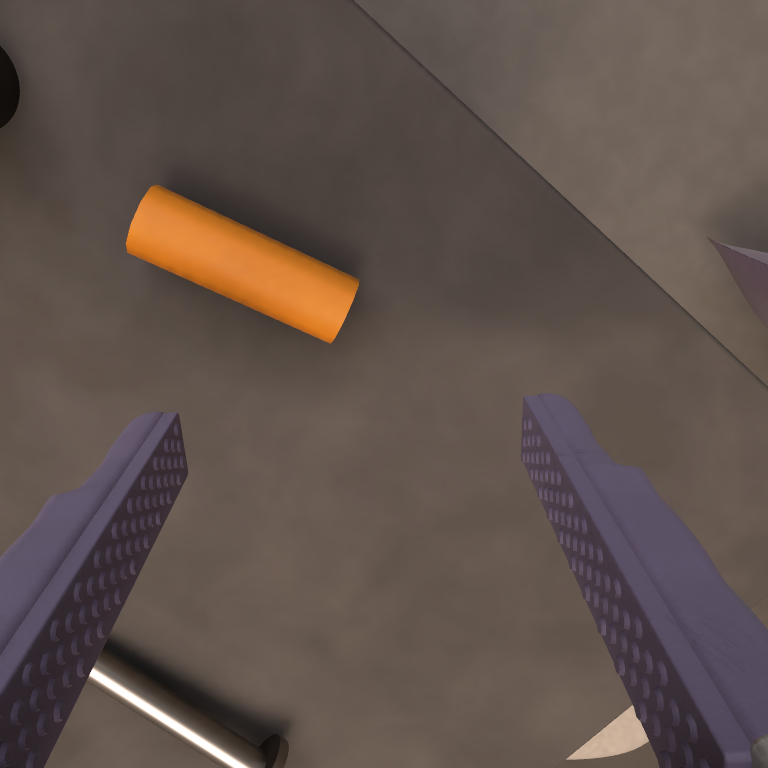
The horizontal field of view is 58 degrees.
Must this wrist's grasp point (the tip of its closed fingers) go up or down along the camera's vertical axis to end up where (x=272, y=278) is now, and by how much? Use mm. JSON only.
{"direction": "up", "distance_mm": 40}

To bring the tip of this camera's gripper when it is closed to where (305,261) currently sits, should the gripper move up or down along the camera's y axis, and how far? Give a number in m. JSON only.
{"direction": "up", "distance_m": 0.046}

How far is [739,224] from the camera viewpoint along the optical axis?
979 mm

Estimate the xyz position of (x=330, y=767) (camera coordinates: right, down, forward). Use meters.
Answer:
(-0.021, 0.152, 0.276)

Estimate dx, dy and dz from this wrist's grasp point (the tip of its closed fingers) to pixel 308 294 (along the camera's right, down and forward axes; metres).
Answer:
(-0.013, -0.036, 0.019)

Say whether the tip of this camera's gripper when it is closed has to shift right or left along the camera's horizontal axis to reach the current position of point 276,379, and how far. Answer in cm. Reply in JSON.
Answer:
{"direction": "left", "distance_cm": 2.6}

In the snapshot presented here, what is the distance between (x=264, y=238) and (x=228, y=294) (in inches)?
0.71

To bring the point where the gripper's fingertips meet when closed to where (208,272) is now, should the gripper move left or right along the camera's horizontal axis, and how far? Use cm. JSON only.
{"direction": "left", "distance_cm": 3.9}

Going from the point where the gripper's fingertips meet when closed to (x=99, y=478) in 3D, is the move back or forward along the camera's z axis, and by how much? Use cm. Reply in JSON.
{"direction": "back", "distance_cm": 3.5}

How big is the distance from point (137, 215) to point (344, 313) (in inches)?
2.31

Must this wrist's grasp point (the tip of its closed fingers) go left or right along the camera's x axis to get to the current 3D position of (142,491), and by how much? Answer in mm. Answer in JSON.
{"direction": "left", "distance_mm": 40}

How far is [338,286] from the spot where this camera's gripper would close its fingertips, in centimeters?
4.5

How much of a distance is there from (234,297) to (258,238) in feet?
0.057

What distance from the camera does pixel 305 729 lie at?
269mm

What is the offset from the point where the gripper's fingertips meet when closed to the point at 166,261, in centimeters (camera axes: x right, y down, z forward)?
(-5.0, -4.5, 1.6)

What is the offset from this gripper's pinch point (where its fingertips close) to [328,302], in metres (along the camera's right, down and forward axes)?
(-0.008, -0.034, 0.020)

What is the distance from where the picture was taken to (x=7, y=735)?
0.085 m

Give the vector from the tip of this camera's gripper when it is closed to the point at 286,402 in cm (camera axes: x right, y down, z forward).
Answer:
(-2.3, -0.6, 5.1)

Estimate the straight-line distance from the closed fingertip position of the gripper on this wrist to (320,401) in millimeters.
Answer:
53

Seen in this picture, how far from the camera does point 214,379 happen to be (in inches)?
8.48
